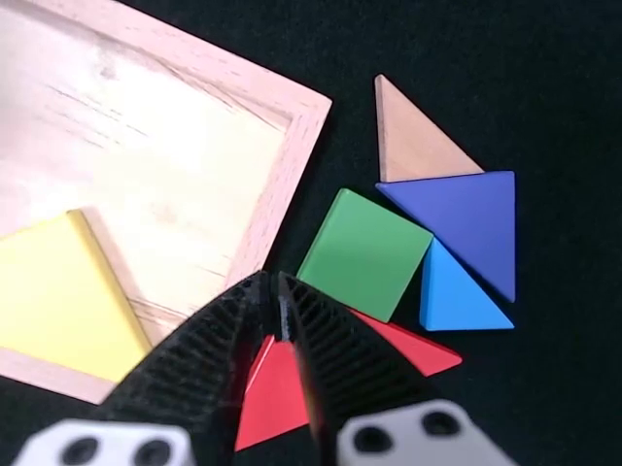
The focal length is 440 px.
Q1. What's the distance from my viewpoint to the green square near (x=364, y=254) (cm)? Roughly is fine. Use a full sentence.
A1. Looking through the camera, the green square near (x=364, y=254) is about 15 cm away.

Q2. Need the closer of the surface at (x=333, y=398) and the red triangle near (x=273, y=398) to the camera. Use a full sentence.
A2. Of the two, the surface at (x=333, y=398) and the red triangle near (x=273, y=398), the one nearest the camera is the surface at (x=333, y=398).

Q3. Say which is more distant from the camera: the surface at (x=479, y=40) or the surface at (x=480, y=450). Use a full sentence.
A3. Comparing the surface at (x=479, y=40) with the surface at (x=480, y=450), the object at greater depth is the surface at (x=479, y=40).

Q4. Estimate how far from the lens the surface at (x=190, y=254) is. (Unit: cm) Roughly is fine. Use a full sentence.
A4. The camera sees the surface at (x=190, y=254) at a depth of 15 cm.

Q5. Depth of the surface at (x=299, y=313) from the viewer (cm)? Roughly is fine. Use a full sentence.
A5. The distance from the camera to the surface at (x=299, y=313) is 12 cm.

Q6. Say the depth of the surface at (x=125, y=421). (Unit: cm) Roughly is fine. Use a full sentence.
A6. From where the picture was taken, the surface at (x=125, y=421) is about 8 cm away.

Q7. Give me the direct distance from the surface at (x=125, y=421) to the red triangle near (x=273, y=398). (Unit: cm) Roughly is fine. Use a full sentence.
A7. The red triangle near (x=273, y=398) lies at a distance from the surface at (x=125, y=421) of about 9 cm.

